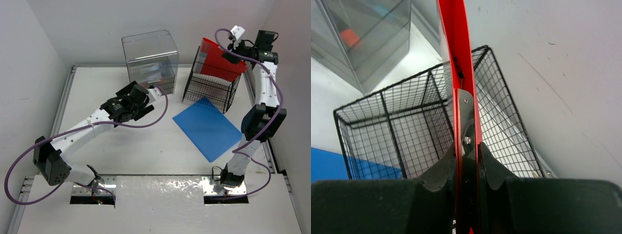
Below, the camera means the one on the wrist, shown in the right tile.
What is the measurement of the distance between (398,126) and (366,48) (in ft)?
0.571

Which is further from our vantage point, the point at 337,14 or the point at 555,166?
the point at 555,166

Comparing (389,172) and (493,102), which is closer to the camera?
(389,172)

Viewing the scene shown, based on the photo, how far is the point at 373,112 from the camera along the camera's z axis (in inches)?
16.35

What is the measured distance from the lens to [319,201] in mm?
32

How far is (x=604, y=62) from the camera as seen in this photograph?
0.996 feet

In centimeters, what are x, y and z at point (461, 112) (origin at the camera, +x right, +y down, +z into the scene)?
(-0.4, -0.4, 12.2)

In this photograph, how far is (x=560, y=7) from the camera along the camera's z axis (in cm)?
30.3

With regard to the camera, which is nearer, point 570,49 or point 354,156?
point 570,49

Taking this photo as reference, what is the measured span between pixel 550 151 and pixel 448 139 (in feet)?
0.915

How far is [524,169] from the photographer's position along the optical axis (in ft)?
1.613

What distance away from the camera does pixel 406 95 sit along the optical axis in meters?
0.442

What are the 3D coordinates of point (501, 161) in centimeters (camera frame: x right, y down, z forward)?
(8.2, 10.9, 47.9)

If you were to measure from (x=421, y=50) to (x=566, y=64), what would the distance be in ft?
1.147

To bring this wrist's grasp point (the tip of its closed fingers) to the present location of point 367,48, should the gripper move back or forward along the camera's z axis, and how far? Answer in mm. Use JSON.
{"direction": "forward", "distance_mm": 170}

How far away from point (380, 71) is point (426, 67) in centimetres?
12.2

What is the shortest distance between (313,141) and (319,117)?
4.9 centimetres

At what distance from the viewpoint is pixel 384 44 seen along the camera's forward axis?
14.05 inches

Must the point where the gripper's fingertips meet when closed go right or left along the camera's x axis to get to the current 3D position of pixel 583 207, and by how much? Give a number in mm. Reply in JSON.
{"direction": "right", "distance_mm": 21}

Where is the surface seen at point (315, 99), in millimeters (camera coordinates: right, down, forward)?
(-316, -39, 390)

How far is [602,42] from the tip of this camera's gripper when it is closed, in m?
0.286

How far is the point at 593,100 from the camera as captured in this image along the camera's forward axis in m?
0.353

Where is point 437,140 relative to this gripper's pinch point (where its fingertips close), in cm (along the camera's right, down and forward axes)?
(-7.0, 2.8, 29.2)

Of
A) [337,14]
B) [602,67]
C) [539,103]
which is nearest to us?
[337,14]

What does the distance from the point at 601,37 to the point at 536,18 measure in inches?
4.40

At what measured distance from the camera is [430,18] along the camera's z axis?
1.746 ft

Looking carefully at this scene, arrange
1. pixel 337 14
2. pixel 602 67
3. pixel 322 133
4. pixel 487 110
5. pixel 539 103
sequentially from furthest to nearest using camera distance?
pixel 487 110
pixel 539 103
pixel 322 133
pixel 602 67
pixel 337 14
